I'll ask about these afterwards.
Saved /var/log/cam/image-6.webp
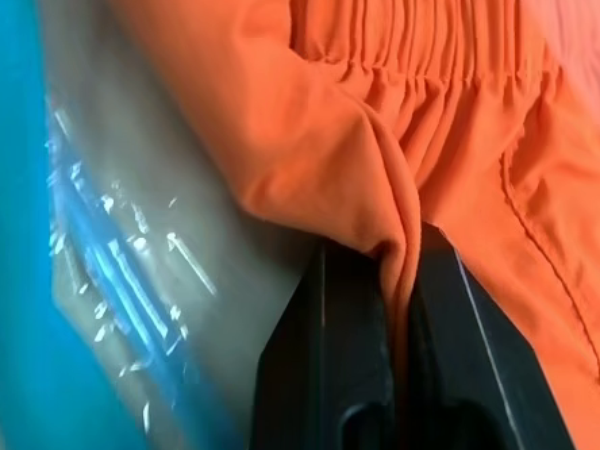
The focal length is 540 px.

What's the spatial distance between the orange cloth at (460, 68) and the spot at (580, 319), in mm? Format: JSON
{"result_mm": 57}
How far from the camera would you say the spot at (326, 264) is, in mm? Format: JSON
{"result_mm": 70}
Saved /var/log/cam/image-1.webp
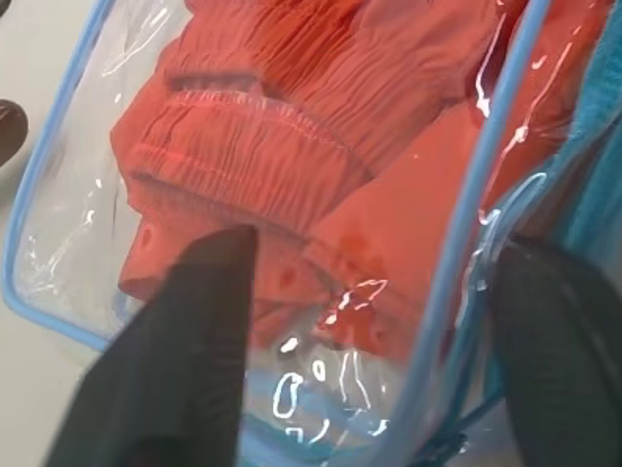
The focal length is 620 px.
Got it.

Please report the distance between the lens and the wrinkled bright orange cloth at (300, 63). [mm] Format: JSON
{"result_mm": 144}
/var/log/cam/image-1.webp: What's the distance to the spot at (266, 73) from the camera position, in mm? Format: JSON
{"result_mm": 147}
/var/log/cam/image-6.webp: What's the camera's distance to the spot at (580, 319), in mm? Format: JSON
{"result_mm": 105}
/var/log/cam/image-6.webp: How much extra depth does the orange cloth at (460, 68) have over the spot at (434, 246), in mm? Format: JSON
{"result_mm": 34}
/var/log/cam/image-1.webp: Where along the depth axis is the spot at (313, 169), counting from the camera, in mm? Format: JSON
{"result_mm": 130}
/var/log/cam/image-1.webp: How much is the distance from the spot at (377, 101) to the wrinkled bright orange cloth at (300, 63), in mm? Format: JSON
{"result_mm": 27}
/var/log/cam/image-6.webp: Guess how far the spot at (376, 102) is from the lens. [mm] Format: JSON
{"result_mm": 95}
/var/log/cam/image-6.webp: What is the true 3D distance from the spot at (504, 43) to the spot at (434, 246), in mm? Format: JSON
{"result_mm": 61}
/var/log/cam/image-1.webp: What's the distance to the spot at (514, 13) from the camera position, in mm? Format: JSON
{"result_mm": 103}
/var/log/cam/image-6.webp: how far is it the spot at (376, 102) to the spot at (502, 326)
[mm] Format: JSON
{"result_mm": 48}
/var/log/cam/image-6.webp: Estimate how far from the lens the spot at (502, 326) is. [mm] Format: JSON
{"result_mm": 65}
